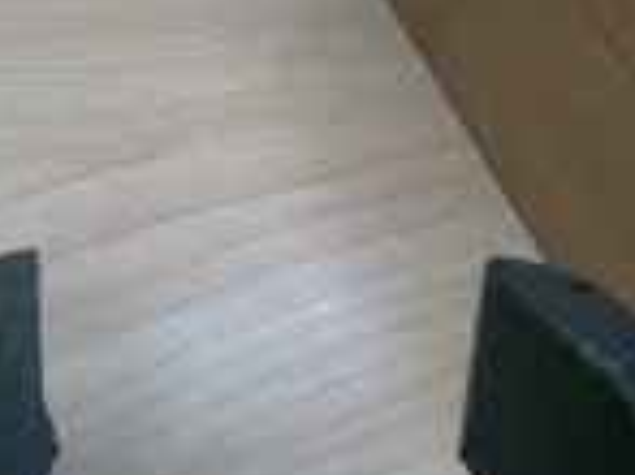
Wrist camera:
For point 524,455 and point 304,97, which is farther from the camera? point 304,97
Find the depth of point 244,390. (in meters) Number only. 0.154
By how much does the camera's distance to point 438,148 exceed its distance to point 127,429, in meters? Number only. 0.063
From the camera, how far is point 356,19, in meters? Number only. 0.220
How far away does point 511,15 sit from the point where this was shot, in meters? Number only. 0.197
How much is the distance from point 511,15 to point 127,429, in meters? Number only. 0.114
